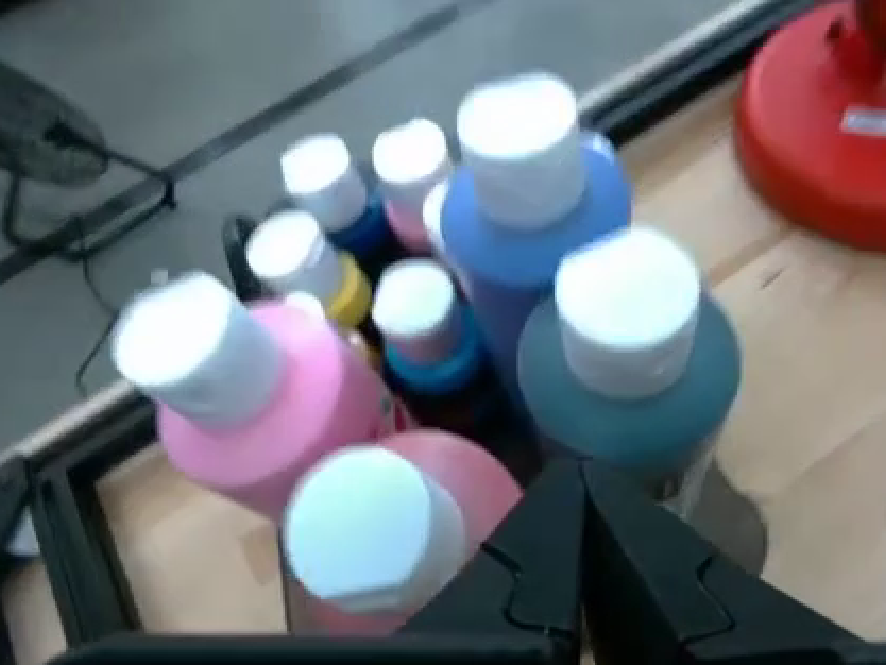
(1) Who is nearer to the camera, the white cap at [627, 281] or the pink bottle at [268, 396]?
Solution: white cap
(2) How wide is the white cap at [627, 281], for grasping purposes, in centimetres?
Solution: 2.6
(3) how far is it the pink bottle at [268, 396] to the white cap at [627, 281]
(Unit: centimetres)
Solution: 8.5
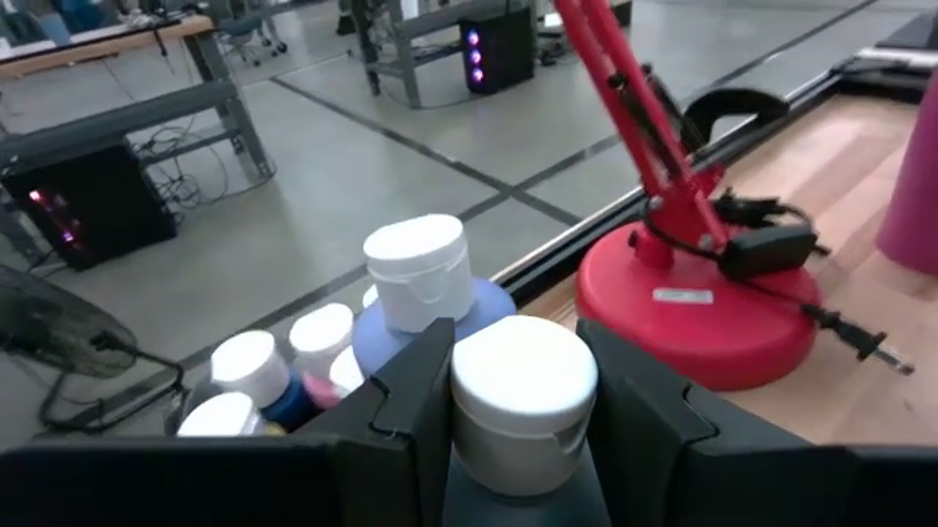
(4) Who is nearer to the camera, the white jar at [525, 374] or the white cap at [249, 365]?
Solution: white jar
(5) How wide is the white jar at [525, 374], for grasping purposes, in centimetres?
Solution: 2.3
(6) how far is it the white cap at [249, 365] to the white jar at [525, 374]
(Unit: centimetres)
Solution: 14.8
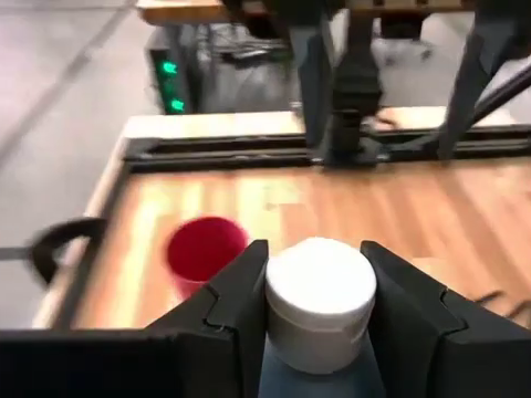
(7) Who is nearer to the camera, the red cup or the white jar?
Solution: white jar
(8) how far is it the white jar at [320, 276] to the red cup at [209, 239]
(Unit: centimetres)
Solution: 28.0
